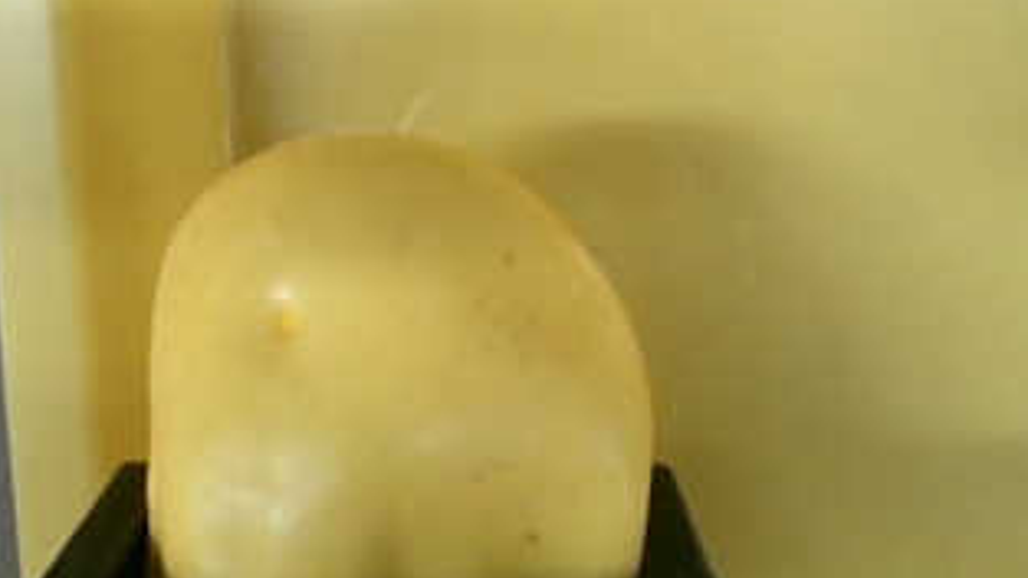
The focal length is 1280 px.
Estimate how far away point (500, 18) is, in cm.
18.7
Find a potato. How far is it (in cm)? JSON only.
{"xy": [395, 435], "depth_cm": 11.7}
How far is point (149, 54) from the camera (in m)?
0.193
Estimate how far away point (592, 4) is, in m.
0.183
